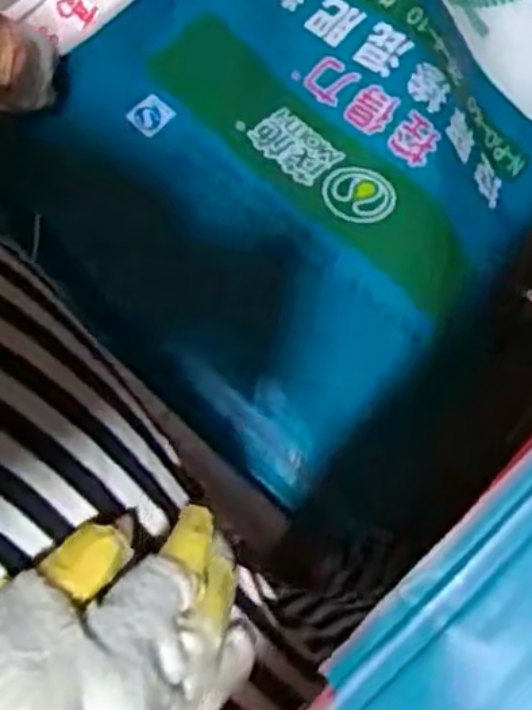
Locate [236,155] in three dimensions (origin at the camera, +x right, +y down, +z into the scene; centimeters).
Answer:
(-2.6, -18.1, 76.6)

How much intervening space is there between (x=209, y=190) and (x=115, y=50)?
0.495 feet

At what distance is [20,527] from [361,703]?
7.05 inches

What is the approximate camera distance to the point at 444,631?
303 millimetres

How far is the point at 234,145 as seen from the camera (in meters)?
0.768

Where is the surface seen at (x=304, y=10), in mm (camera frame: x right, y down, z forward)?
(39, -349, 834)

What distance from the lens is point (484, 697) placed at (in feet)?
0.984

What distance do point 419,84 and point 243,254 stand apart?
0.861ft

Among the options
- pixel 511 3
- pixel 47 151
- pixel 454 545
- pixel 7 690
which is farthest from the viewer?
pixel 511 3

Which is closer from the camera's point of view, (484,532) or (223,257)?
(484,532)

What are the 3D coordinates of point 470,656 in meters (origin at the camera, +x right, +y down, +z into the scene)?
(0.065, 0.092, 0.302)

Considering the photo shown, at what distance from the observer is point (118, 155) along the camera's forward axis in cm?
72.0

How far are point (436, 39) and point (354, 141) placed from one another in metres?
0.163

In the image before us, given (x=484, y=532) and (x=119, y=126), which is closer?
(x=484, y=532)

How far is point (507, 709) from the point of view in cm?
29.9

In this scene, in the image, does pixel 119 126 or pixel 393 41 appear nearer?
pixel 119 126

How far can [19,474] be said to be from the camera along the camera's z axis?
409 millimetres

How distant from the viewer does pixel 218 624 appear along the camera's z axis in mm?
395

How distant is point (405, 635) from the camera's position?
0.304 meters

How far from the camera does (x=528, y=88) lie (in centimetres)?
94.6

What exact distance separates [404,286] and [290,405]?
14.8cm

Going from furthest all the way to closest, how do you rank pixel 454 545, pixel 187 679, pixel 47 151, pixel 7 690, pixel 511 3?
pixel 511 3 > pixel 47 151 > pixel 187 679 > pixel 7 690 > pixel 454 545

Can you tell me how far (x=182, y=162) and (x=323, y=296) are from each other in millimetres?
167
